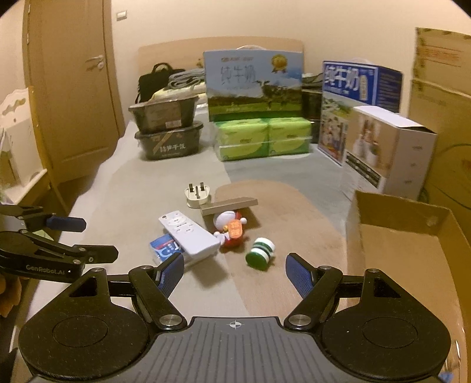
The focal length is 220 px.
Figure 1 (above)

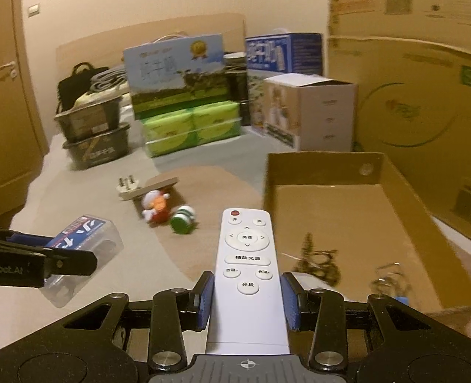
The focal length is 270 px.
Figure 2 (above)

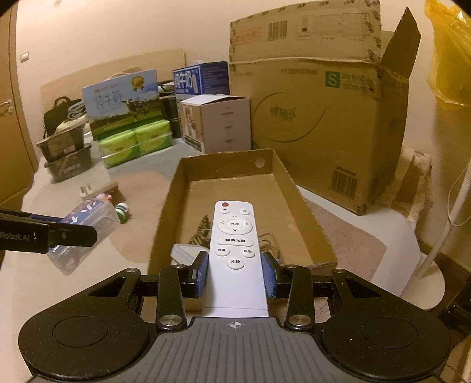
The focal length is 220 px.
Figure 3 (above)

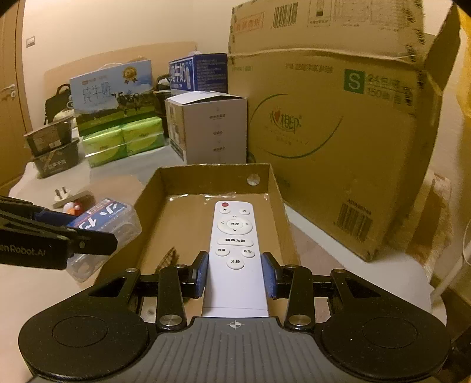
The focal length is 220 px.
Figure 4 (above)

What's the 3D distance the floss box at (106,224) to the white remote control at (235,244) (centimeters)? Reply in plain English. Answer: Roughly 10.9 cm in a straight line.
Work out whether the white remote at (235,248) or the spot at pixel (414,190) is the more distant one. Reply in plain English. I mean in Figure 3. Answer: Looks like the spot at pixel (414,190).
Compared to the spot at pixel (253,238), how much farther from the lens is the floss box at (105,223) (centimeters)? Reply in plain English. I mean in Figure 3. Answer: 3.0 cm behind.
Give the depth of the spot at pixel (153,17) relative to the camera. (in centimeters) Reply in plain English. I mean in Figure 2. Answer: That's 150.9 cm.
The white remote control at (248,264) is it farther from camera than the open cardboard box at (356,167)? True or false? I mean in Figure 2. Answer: false
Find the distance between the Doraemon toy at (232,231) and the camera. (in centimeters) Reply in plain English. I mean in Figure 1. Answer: Its depth is about 30.1 cm.
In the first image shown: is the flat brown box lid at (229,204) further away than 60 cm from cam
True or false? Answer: false
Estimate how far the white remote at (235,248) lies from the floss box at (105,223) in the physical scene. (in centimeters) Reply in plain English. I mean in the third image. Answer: Looks like 12.7 cm.
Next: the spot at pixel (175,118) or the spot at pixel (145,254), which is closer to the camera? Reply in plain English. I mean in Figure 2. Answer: Going with the spot at pixel (145,254).
